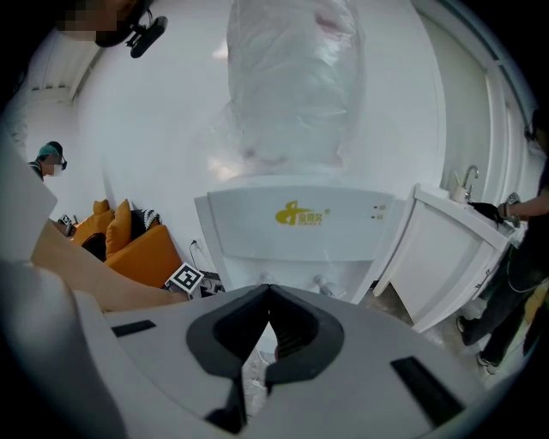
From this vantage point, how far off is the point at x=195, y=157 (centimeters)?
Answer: 56.4 cm
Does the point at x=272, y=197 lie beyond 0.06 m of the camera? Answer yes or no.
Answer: Yes
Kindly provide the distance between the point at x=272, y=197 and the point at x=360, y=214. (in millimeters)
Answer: 107 mm
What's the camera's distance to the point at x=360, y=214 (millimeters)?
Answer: 137 mm
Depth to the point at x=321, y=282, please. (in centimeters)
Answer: 22.4 cm
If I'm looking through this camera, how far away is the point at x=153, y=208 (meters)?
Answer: 0.725 m
